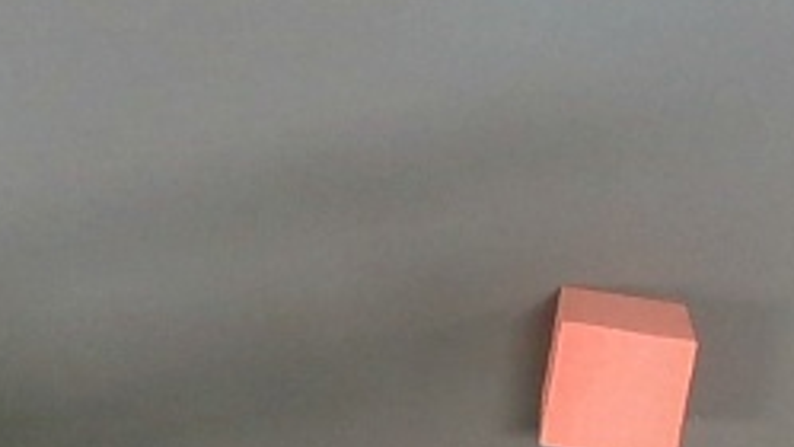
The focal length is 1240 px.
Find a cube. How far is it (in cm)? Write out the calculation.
Location: (620, 368)
Edge pixels: (551, 366), (686, 387)
Apparent span = √((686 - 551)² + (387 - 366)²) = 137 px
True span ≈ 6.1 cm
Depth = focal length · true span / apparent span = 1240 · 6.1 / 137 = 55.2 cm
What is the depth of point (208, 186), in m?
0.610
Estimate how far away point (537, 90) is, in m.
0.599
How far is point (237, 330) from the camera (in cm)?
61.6
